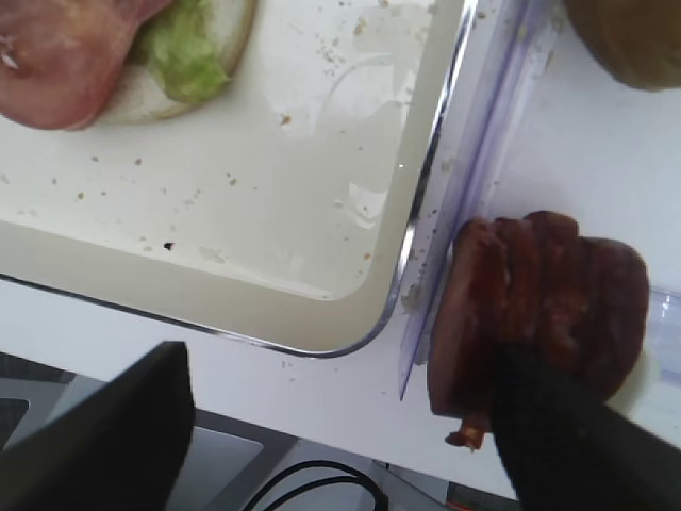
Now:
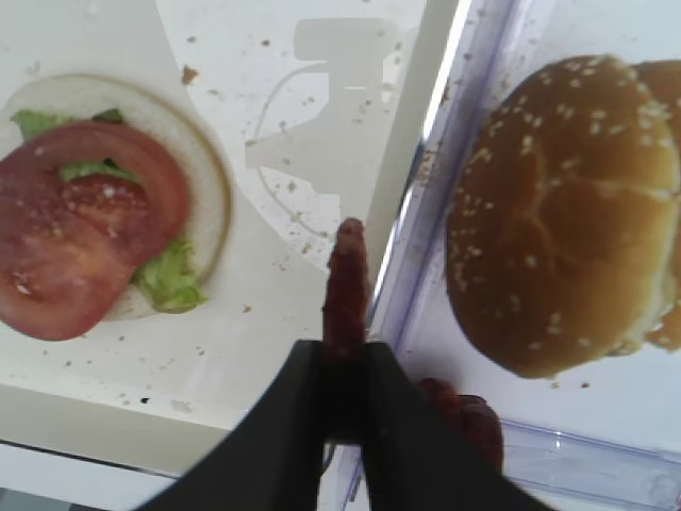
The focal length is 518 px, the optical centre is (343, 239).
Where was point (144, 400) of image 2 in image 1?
[167, 246]
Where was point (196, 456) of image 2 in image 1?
[225, 309]
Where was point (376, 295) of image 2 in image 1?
[453, 96]
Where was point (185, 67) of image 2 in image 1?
out of view
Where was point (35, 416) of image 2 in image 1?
[43, 256]
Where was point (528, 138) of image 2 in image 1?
out of view
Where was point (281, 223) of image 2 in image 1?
out of view
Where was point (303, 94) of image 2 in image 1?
out of view
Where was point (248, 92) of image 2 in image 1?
out of view
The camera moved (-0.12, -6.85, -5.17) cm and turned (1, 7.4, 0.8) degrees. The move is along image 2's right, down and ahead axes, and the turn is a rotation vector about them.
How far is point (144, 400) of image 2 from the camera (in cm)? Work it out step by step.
Same point in image 1: (167, 246)
Lens distortion: small
With the camera's turn undone = (167, 246) rotated by (-1, -7.4, -0.8) degrees = (89, 259)
Disparity in y = 259 - 400 = -141 px
Pixels from centre = 259 - 239 = 20 px
Depth = (focal length * move down - pixels from centre * move ahead) / disparity = (518 * (-6.85) - 20 * (-5.17)) / (-141) = (-3548.3 - (-103.4)) / (-141) = -3444.9 / (-141) = 24.4 cm
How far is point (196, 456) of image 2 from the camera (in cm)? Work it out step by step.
Same point in image 1: (225, 309)
Lens distortion: small
With the camera's turn undone = (225, 309) rotated by (-1, -7.4, -0.8) degrees = (153, 323)
Disparity in y = 323 - 456 = -133 px
Pixels from centre = 323 - 239 = 84 px
Depth = (focal length * move down - pixels from centre * move ahead) / disparity = (518 * (-6.85) - 84 * (-5.17)) / (-133) = (-3548.3 - (-434.28)) / (-133) = -3114.02 / (-133) = 23.4 cm
